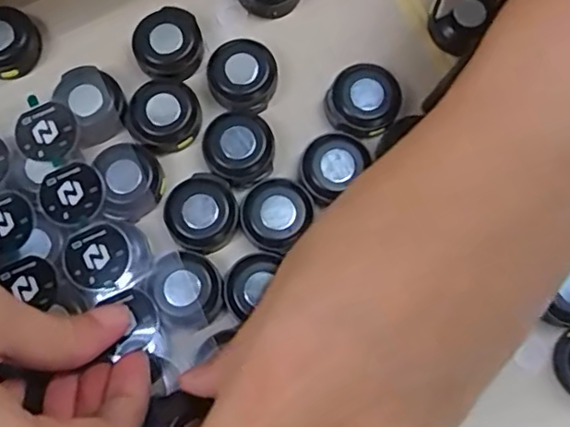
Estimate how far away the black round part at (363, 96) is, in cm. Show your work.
Opposite edges: (323, 101), (402, 101)
True span ≈ 3.3 cm
Span in the image = 402 - 323 = 79 px
Focal length ≈ 580 px
Depth = focal length · true span / span in the image = 580 · 3.3 / 79 = 24.2 cm
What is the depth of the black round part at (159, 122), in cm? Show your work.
Opposite edges: (125, 117), (202, 117)
True span ≈ 3.2 cm
Span in the image = 202 - 125 = 77 px
Depth = focal length · true span / span in the image = 580 · 3.2 / 77 = 24.1 cm
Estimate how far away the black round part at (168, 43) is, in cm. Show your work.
Opposite edges: (168, 6), (168, 80)
True span ≈ 3.2 cm
Span in the image = 80 - 6 = 74 px
Depth = focal length · true span / span in the image = 580 · 3.2 / 74 = 25.1 cm
